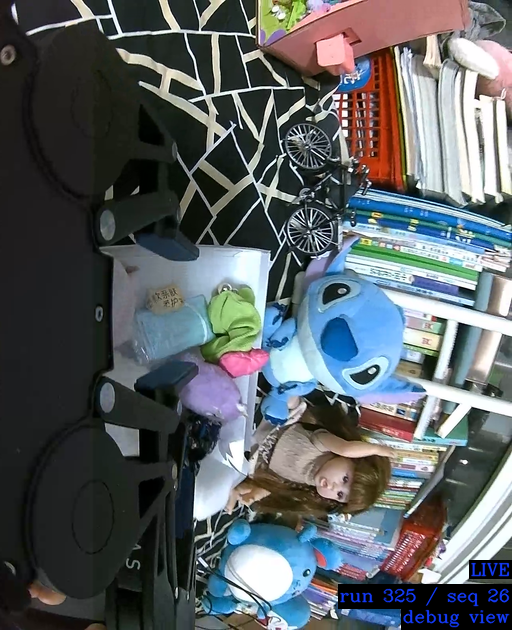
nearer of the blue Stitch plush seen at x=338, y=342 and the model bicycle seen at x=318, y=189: blue Stitch plush
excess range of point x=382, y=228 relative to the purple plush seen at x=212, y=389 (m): 0.146
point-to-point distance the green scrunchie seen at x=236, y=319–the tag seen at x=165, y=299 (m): 0.063
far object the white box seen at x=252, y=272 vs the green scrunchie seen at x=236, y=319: white box
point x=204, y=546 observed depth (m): 0.370
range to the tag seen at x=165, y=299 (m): 0.217
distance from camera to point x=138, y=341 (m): 0.189
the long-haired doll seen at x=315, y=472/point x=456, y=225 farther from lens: long-haired doll seen at x=315, y=472
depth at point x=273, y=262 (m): 0.367
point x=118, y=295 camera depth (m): 0.142
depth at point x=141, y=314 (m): 0.196
